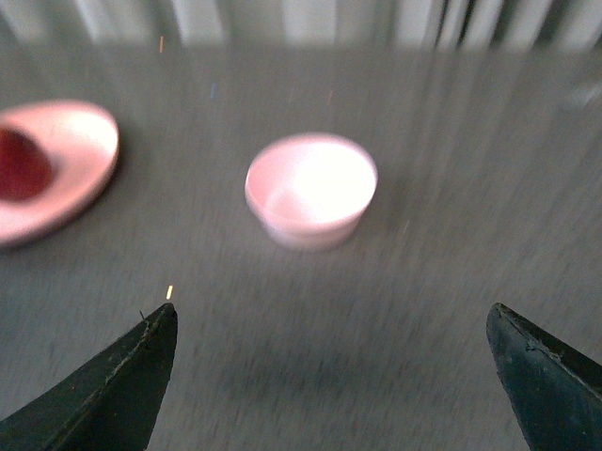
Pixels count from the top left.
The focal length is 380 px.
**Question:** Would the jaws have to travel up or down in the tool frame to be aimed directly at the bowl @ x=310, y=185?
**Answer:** down

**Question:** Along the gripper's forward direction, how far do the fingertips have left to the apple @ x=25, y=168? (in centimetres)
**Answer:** roughly 28.3 cm

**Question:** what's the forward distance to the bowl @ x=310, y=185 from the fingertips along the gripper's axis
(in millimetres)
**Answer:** roughly 287 mm

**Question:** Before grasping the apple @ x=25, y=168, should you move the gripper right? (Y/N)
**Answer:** N

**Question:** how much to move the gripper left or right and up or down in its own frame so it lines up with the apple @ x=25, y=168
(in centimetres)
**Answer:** left by 29.1 cm, down by 6.6 cm

